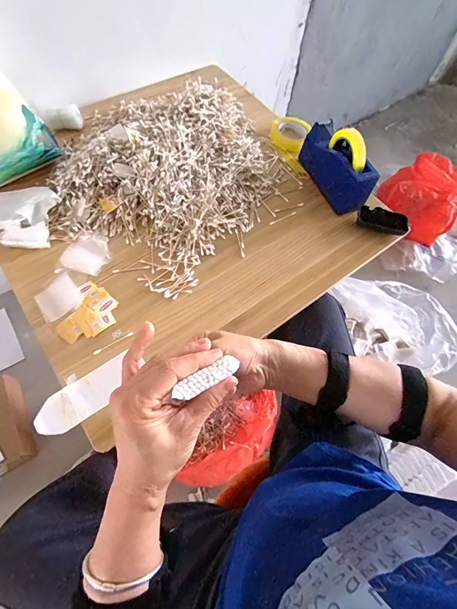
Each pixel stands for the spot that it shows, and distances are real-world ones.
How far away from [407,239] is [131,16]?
4.314 ft

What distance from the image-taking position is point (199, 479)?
2.963 ft

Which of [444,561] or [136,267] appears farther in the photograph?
[136,267]

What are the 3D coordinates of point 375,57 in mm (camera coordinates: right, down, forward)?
(682, -1146, 1376)

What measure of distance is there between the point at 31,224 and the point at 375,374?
0.72 meters

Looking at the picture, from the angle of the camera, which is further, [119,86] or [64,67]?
[119,86]

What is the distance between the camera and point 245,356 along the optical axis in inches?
12.38

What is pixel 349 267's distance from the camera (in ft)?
2.20

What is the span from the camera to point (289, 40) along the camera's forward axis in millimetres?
1044

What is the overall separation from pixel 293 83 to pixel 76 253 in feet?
3.70

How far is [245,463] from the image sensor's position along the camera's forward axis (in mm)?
856

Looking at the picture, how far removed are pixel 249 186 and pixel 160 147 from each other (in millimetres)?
223

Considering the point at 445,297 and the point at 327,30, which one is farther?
the point at 445,297

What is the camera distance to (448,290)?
130.2 cm

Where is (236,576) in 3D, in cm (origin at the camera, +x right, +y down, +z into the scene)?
(0.9, 32.3, 35.2)

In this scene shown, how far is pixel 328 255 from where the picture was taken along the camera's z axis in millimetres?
659

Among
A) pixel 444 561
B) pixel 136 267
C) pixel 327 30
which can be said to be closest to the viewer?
pixel 444 561

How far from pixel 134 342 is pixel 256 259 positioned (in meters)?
0.43

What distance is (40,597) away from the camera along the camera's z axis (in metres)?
0.46

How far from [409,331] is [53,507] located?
3.775 ft

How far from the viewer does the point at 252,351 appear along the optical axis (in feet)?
1.05

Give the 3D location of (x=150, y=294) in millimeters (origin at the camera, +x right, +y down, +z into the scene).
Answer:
(-157, -20, 599)

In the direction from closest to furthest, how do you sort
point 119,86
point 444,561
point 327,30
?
point 444,561 < point 119,86 < point 327,30
